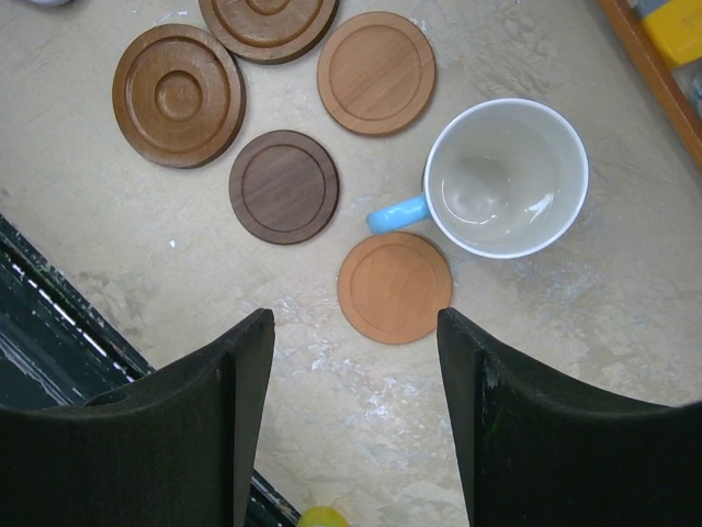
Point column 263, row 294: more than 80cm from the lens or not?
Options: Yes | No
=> No
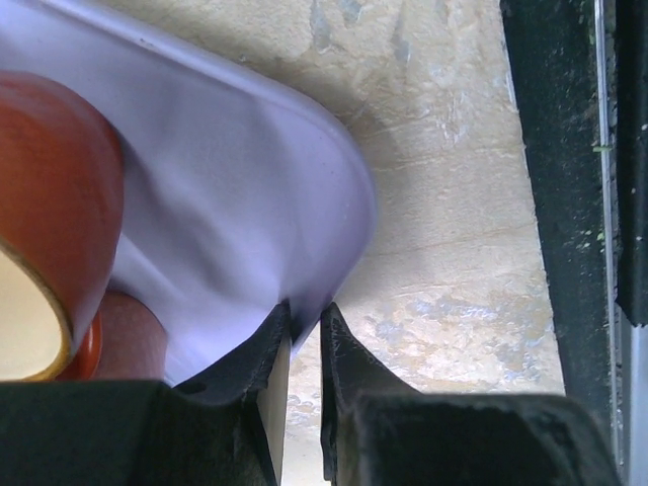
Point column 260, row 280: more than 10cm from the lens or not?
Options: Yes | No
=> Yes
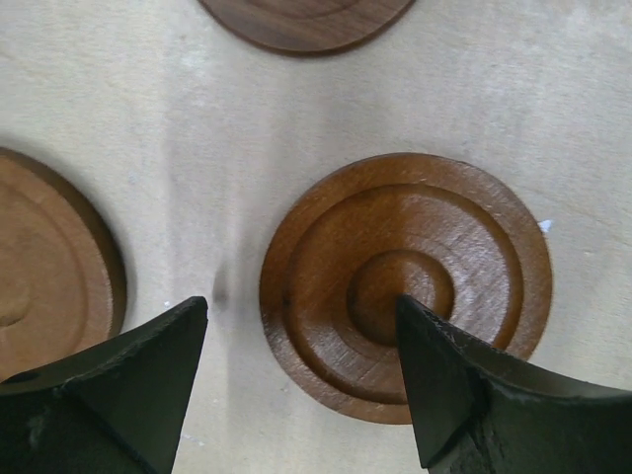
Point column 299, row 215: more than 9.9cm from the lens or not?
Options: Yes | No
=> Yes
